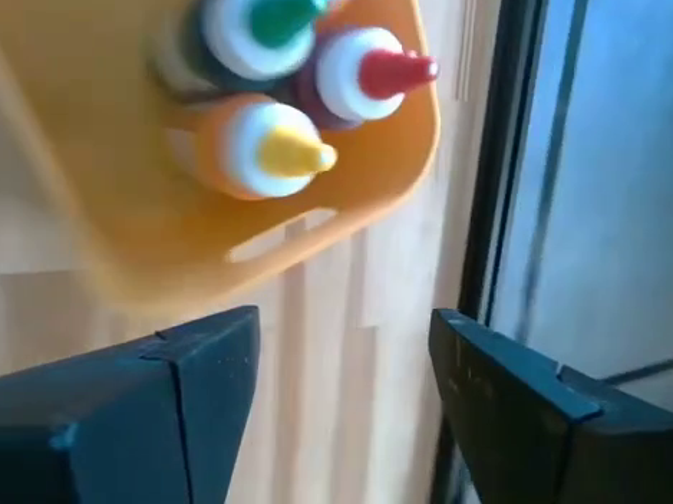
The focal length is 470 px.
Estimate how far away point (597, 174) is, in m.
1.84
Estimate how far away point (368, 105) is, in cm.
14.8
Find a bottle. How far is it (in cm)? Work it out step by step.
Location: (246, 144)
Edge pixels: (236, 94), (266, 196)
Span in pixels = sqrt((266 - 236)^2 + (196 - 94)^2) = 106 px
Physical span ≈ 3.4 cm
Distance = focal length * physical span / span in pixels = 470 * 3.4 / 106 = 15.1 cm
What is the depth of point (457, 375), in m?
0.09
